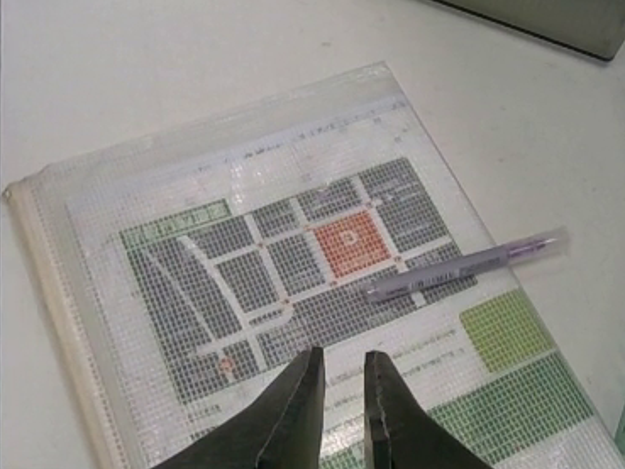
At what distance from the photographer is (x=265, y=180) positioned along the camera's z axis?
392 mm

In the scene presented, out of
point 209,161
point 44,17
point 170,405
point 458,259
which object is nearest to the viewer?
point 170,405

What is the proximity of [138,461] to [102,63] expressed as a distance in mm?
251

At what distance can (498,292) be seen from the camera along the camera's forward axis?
1.172ft

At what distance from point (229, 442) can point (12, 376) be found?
0.286m

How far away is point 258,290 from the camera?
1.174 ft

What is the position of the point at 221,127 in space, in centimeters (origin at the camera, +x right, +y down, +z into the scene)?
(-5.4, -6.3, 41.0)

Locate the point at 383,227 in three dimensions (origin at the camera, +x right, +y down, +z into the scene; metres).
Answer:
(0.041, -0.003, 0.377)

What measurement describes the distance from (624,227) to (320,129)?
191 millimetres

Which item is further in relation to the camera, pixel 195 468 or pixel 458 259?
pixel 458 259

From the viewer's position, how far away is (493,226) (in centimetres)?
38.0

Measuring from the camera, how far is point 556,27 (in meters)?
0.432

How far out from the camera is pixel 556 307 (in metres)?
0.354

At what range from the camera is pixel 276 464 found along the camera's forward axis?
0.082m

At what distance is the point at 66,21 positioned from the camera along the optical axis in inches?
17.88

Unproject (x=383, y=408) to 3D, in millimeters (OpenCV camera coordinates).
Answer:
(11, 28, 105)

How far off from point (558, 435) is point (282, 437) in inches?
10.58

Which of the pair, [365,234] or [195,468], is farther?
[365,234]

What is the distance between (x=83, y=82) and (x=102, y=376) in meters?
0.193

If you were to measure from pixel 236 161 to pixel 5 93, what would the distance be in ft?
0.491

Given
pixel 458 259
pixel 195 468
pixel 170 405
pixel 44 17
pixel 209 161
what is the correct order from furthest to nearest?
pixel 44 17 → pixel 209 161 → pixel 458 259 → pixel 170 405 → pixel 195 468

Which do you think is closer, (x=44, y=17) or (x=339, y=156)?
(x=339, y=156)

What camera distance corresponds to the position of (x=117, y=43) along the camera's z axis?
0.445 meters
